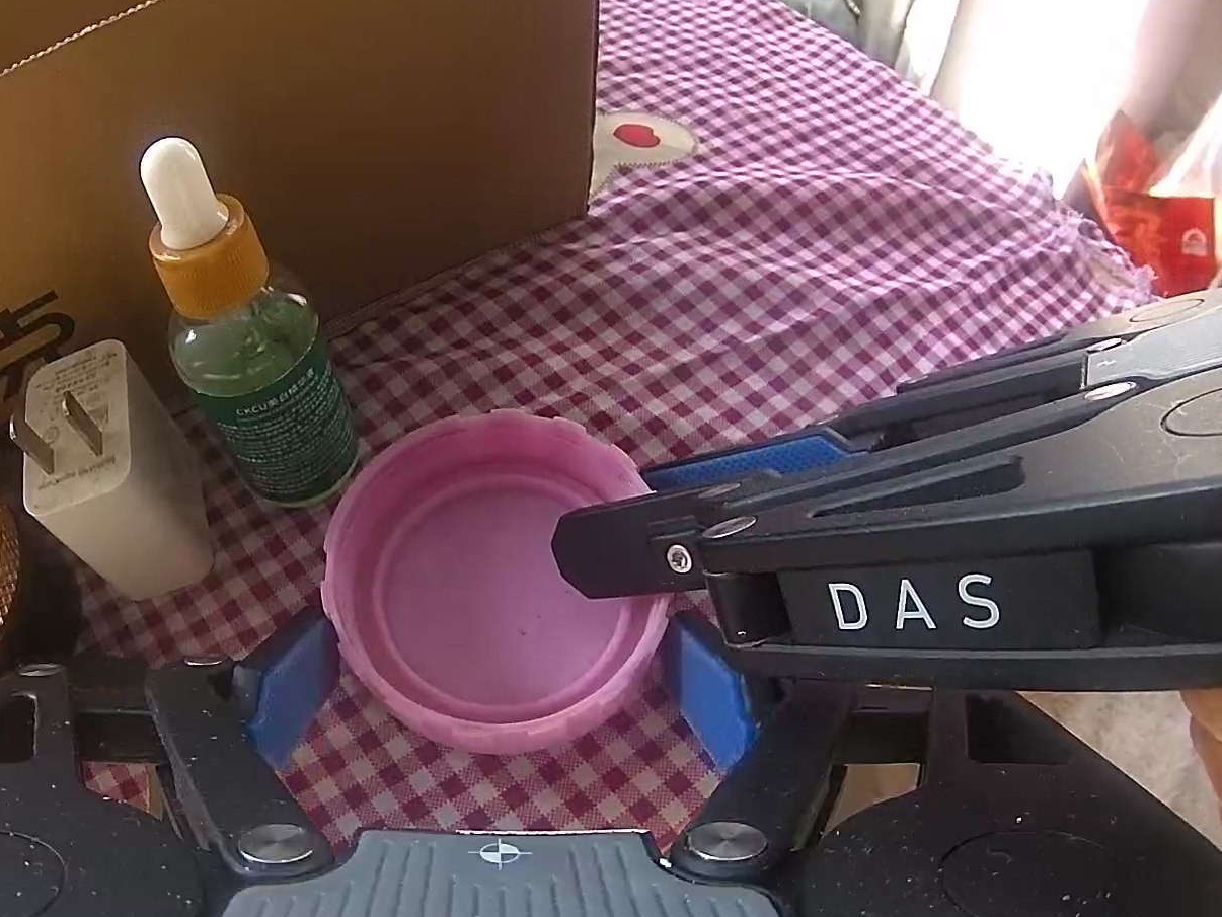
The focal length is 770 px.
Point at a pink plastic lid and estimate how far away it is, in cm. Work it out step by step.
Location: (491, 588)
Edges: (460, 416), (526, 753)
Apparent size = √((526 − 460)² + (753 − 416)²) = 343 px
Actual size ≈ 6.9 cm
Depth = focal length × actual size / apparent size = 770 × 6.9 / 343 = 15.5 cm
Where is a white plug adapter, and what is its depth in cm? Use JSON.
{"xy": [111, 477], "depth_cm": 13.3}
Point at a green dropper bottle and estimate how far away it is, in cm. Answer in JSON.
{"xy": [251, 354], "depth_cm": 13.8}
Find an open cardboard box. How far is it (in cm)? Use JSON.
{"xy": [216, 81], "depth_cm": 13.6}
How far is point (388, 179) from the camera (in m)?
0.181
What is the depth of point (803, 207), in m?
0.224
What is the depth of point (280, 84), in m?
0.145
